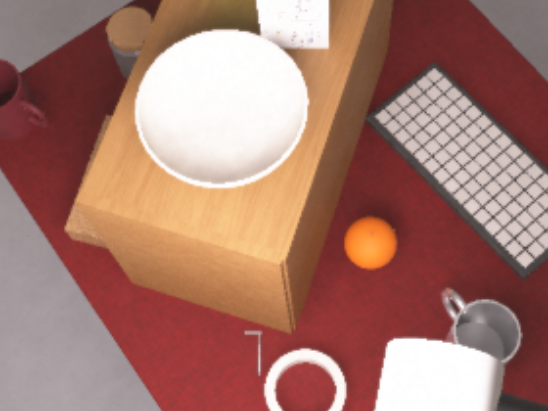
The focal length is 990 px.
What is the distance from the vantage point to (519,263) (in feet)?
4.188

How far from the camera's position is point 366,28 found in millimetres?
1087

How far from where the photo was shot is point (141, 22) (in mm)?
1319

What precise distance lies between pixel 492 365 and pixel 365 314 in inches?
21.48

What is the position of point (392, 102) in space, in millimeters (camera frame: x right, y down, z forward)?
(162, -141, 1358)

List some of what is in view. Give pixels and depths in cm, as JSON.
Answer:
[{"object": "bowl", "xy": [222, 108], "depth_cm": 103.6}]

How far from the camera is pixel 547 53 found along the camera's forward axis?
2.383 metres

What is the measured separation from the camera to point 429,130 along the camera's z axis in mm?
1342

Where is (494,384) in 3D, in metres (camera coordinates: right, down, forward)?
(0.161, 0.131, 0.736)

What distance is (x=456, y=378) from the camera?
72.0cm

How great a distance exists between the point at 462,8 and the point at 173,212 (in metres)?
0.630

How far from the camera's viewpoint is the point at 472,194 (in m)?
1.308

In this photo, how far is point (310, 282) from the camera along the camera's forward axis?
1.280 m
